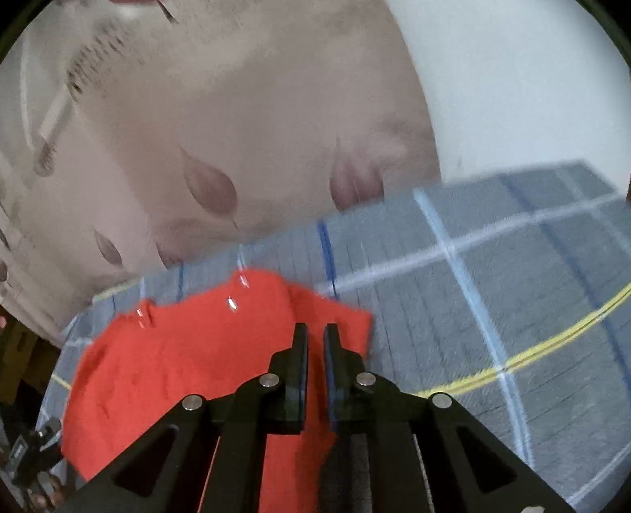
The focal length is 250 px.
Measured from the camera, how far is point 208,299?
0.241 m

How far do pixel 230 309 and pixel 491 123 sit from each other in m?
0.333

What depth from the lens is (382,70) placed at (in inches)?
6.79

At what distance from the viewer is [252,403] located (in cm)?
6.6

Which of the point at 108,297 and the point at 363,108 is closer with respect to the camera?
the point at 363,108

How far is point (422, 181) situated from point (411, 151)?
3.7 cm

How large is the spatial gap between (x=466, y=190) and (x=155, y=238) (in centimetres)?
41.0

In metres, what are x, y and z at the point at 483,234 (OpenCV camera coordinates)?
(0.146, -0.021, 0.181)

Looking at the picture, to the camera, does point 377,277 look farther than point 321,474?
Yes

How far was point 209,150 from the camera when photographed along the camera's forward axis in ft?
0.711

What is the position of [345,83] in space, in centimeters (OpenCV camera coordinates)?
(2.7, -15.6, 18.4)

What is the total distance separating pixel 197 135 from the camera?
0.203m

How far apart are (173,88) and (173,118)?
0.107 ft

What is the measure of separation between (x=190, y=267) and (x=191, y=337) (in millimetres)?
132

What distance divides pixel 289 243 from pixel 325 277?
6.6 cm

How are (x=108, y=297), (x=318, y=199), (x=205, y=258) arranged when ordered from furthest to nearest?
(x=108, y=297) → (x=205, y=258) → (x=318, y=199)

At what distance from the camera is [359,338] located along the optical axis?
156 mm

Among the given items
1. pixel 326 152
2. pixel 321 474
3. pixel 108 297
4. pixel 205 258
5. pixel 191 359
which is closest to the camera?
pixel 321 474

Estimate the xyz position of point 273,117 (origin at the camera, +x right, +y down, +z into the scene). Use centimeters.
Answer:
(-3.8, -12.9, 20.3)

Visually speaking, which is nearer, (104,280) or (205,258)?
(205,258)

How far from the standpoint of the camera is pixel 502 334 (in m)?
0.123

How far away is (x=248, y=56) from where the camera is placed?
16.1 cm

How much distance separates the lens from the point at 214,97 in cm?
18.0
